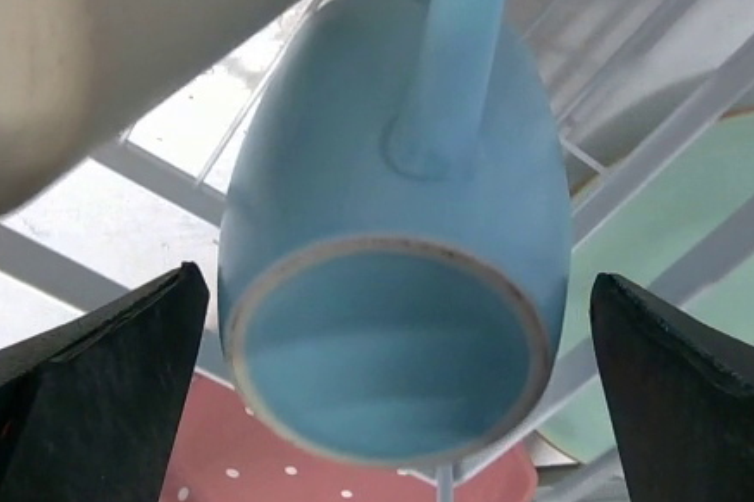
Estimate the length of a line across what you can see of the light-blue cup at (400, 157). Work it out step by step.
Actual size ~ 6.4 cm
Edges: (238, 157), (561, 157)
Size in pixels = 561 - 238 = 323 px
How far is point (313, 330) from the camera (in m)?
0.114
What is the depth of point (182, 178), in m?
0.218
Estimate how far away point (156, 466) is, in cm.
12.3
